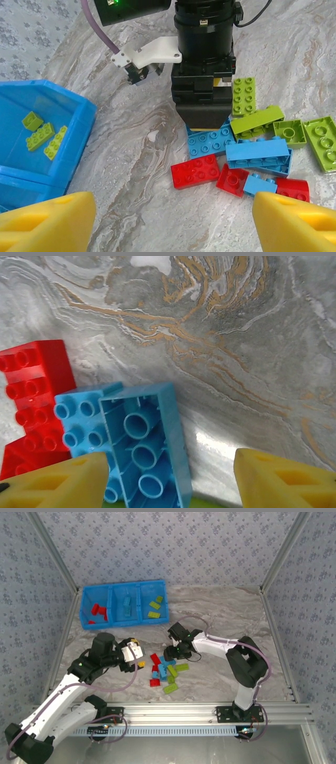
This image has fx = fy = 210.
How far back from pixel x=251, y=382 is pixel x=42, y=457 along the optical axis? Answer in inches. Leave out the unit. 1.2
Which is the far one, the upturned light blue brick located at x=149, y=459 or pixel x=90, y=381? pixel x=90, y=381
How far from the camera would you say pixel x=216, y=372 is? Answer in inches. Leave out the unit. 4.0
Tell me the distance from the viewpoint to pixel x=245, y=499. Answer in inches. Leave out the unit. 3.2
Could you check if pixel x=178, y=377 is closer to the camera than 3 inches? Answer yes or no. no
